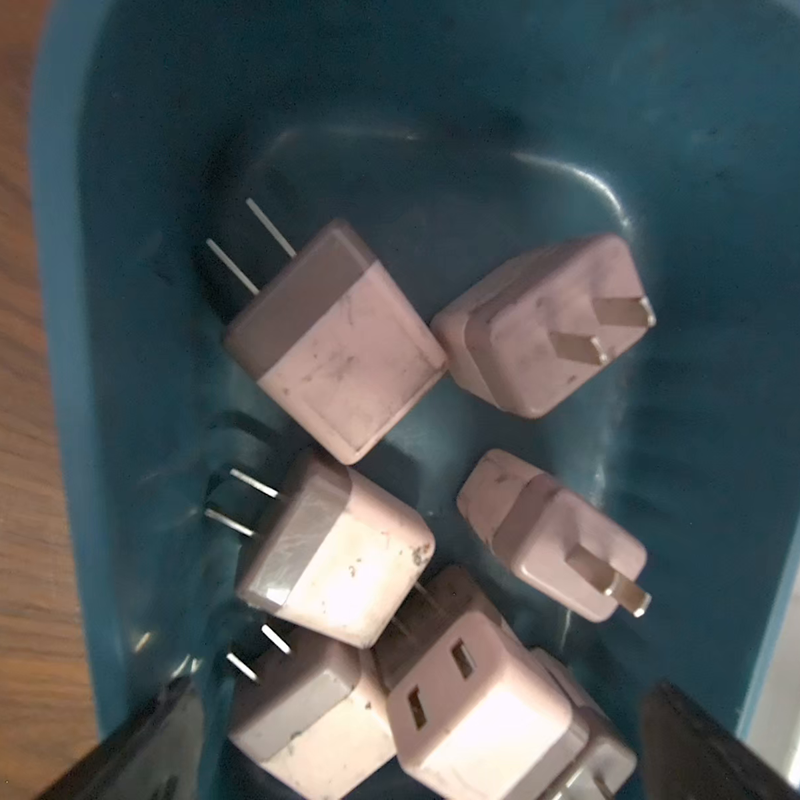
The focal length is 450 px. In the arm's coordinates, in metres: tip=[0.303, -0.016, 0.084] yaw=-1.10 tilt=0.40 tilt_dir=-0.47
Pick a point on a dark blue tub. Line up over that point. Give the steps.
Dark blue tub: pixel (65, 347)
Spot straight below the gripper: (375, 576)
Error right in the image ≈ -0.051 m
Error up in the image ≈ 0.064 m
Image right, in the arm's axes = (cos(yaw), sin(yaw)) = (cos(-1.10), sin(-1.10)) = (0.454, -0.891)
Image up, in the arm's axes = (-sin(yaw), cos(yaw)) = (0.891, 0.454)
Move = error right × image right + error up × image up = -0.051 × (0.454, -0.891) + 0.064 × (0.891, 0.454) = (0.034, 0.074) m
Goal = tip + move = (0.303, -0.016) + (0.034, 0.074) = (0.337, 0.058) m
Length of the move = √(0.034² + 0.074²) = 0.081 m
Lined up before the move (within 0.02 m)? 0.081 ≥ 0.02, so no
